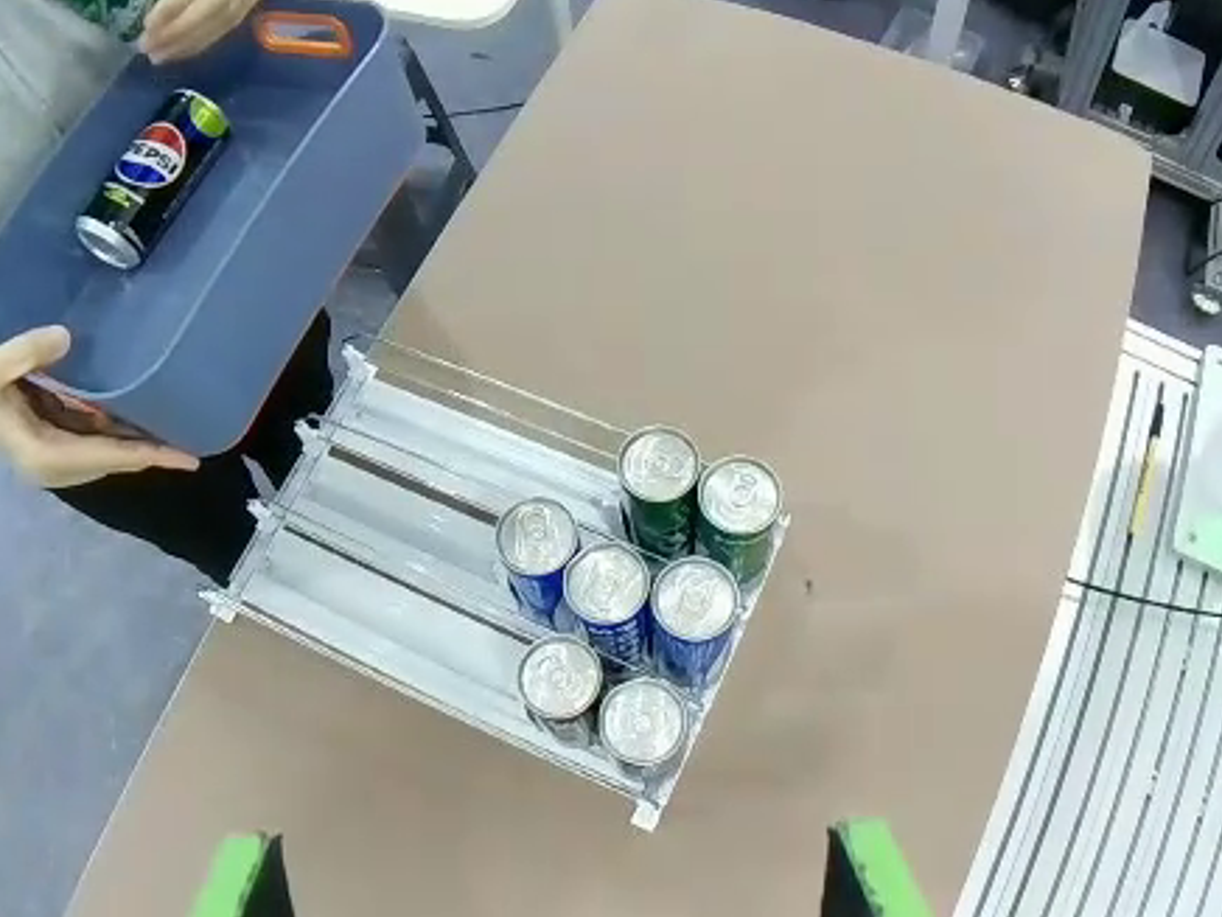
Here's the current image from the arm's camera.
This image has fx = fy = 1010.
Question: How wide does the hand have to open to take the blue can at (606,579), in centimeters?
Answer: 4.5 centimeters.

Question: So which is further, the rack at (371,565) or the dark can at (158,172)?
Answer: The rack.

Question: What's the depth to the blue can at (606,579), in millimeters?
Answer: 597 millimeters.

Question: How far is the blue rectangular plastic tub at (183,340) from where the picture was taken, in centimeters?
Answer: 49.1 centimeters.

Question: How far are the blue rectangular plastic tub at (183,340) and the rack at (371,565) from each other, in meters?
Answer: 0.305 meters.

